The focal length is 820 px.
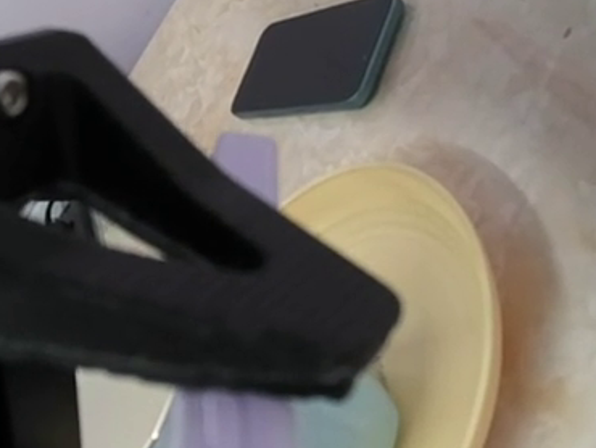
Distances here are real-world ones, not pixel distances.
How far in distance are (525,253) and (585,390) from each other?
6.4 cm

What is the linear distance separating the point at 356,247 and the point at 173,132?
0.284 m

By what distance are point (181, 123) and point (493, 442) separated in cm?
40.7

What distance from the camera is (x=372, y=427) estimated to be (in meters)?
0.306

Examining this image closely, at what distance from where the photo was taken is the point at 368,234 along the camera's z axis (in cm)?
38.3

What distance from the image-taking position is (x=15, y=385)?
13.7 centimetres

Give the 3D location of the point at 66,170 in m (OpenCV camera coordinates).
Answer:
(-0.034, -0.008, 0.117)

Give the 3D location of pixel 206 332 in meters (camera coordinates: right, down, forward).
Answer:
(-0.009, 0.010, 0.078)

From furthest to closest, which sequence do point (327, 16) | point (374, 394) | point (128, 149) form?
point (327, 16)
point (374, 394)
point (128, 149)

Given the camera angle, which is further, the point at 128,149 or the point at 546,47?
the point at 546,47

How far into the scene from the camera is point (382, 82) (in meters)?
0.435

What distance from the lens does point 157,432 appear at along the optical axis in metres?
0.250

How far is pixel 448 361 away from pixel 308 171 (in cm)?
17.4

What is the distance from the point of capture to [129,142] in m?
0.108

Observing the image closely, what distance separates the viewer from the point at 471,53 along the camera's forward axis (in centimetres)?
38.6

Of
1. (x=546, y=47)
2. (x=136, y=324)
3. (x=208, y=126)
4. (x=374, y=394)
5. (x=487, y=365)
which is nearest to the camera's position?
(x=136, y=324)

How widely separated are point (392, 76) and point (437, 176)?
0.083m

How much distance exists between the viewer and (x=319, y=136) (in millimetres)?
465

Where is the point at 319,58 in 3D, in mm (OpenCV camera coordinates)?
(13, -97, 478)

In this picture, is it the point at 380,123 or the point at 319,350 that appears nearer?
the point at 319,350

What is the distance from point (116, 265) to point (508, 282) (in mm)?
256

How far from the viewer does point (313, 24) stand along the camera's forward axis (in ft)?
1.644

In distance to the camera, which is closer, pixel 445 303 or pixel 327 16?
pixel 445 303
